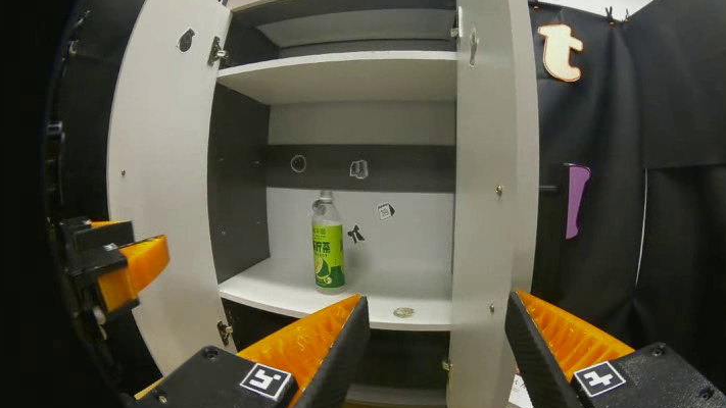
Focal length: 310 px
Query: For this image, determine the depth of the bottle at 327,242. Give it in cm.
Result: Approx. 54.6 cm.
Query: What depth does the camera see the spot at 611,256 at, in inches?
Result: Approx. 31.8 in.
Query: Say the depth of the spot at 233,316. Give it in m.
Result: Approx. 0.554 m.
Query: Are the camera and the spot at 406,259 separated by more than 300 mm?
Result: Yes.
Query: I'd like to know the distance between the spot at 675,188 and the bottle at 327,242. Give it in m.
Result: Approx. 1.060 m.
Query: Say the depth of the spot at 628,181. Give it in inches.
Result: Approx. 30.0 in.
